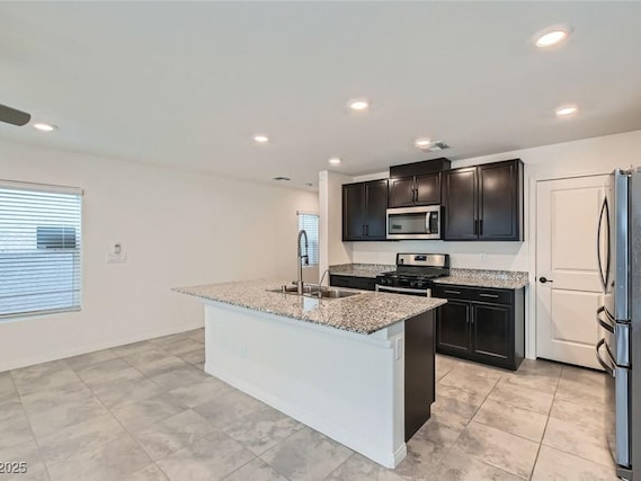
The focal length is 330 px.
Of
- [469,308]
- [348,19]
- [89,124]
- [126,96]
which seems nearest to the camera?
[348,19]

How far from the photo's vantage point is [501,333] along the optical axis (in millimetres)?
3368

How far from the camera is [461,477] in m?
1.88

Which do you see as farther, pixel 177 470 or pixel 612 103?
pixel 612 103

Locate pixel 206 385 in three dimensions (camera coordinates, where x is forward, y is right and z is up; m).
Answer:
(3.12, -1.08, -1.38)

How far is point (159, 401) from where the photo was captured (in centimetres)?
282

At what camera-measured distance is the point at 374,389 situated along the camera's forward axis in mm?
2052

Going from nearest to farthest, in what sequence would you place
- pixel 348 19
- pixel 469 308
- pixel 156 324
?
pixel 348 19 → pixel 469 308 → pixel 156 324

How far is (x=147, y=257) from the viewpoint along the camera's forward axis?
4.53 meters

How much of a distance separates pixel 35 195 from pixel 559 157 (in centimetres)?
579

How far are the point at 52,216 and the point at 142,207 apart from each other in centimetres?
97

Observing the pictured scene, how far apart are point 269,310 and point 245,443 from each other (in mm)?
909

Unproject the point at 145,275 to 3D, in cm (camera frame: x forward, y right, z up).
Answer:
(453, -240, -48)

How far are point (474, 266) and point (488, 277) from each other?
0.71 ft

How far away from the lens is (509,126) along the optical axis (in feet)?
9.70

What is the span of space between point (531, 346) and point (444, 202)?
1934mm

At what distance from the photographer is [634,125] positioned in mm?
2937

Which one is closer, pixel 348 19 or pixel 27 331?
pixel 348 19

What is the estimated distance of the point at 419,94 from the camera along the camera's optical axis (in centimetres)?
229

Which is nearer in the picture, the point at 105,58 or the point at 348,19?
the point at 348,19

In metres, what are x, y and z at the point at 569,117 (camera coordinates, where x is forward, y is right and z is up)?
(2.73, 2.09, 1.03)

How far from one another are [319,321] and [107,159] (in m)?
3.81

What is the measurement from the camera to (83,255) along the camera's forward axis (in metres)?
3.99
